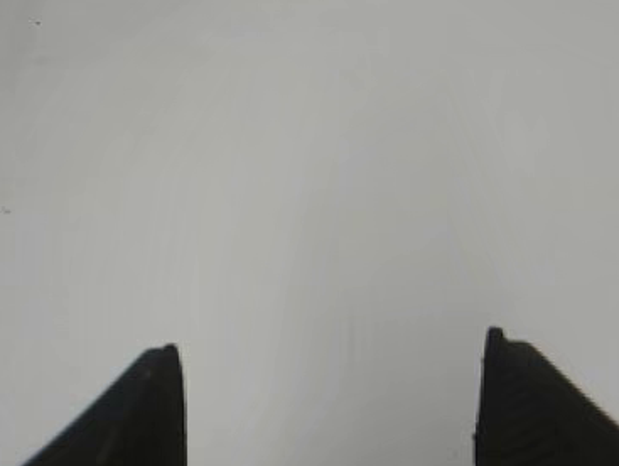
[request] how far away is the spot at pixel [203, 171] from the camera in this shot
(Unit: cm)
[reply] 41.9 cm
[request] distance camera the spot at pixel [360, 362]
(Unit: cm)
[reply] 36.0 cm
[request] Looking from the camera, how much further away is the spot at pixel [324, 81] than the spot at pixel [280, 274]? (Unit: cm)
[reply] 6.7 cm
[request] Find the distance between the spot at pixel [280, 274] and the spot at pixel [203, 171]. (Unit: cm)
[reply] 7.3 cm
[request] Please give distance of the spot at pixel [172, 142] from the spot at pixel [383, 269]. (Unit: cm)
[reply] 13.0 cm
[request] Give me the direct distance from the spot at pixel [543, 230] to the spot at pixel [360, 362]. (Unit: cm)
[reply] 11.5 cm
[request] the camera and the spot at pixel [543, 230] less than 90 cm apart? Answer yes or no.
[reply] yes
